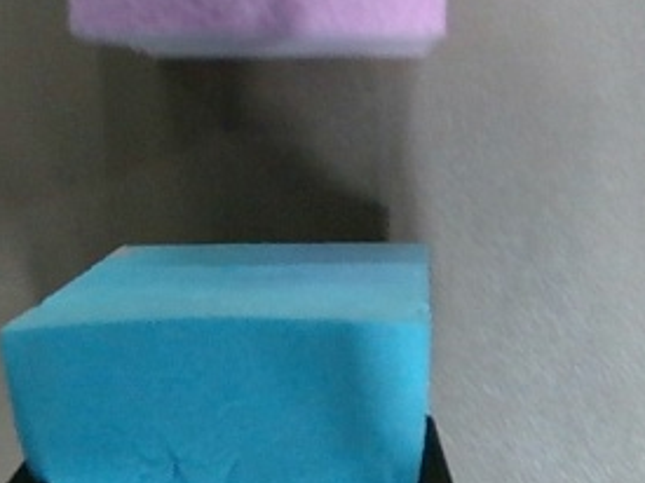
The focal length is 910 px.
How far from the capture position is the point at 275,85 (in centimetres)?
19.7

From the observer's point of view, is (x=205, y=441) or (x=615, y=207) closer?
(x=205, y=441)

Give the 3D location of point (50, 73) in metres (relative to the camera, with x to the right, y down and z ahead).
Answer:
(-0.061, -0.037, 0.198)

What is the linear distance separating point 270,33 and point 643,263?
105 millimetres

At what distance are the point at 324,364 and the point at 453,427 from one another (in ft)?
0.29

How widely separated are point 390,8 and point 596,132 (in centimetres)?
7.7

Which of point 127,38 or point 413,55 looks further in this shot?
point 413,55

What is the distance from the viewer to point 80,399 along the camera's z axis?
0.13 m

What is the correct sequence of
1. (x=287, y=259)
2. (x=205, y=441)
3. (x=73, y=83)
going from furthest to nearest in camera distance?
(x=73, y=83) > (x=287, y=259) > (x=205, y=441)

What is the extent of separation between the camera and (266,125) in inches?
7.78

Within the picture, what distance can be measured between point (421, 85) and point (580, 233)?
0.05 m

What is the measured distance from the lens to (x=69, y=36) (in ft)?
0.64

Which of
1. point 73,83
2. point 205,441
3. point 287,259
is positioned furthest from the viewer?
point 73,83

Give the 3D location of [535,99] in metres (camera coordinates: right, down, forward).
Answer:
(0.046, -0.031, 0.196)

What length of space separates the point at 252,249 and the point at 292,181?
0.02 m

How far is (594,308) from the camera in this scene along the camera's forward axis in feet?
0.66

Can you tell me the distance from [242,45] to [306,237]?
54mm

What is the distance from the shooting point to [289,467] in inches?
5.02

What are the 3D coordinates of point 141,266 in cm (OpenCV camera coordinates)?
(-3.4, 0.4, 17.0)

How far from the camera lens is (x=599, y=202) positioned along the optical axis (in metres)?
0.20

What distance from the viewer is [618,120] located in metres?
0.20

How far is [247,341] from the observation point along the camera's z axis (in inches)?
4.86
